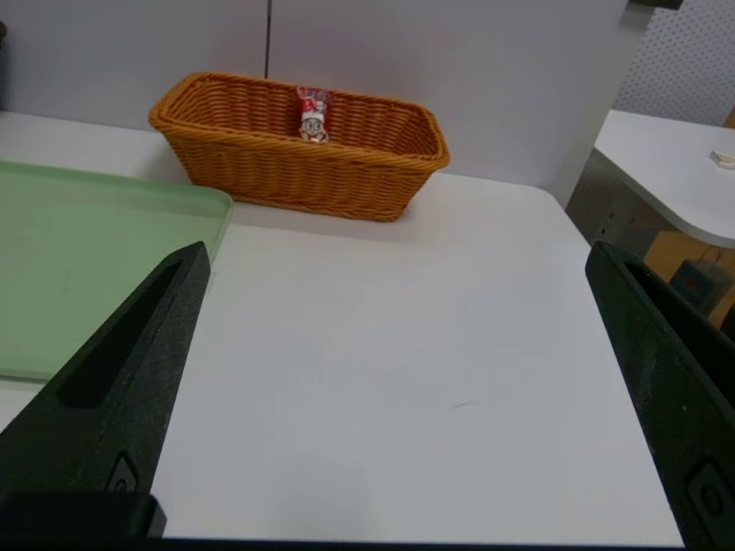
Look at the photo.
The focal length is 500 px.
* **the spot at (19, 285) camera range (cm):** 36.1
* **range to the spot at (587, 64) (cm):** 60.5
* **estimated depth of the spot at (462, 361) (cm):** 38.1
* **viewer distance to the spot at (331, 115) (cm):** 60.8
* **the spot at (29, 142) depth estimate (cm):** 55.4
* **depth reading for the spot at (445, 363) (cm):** 37.6
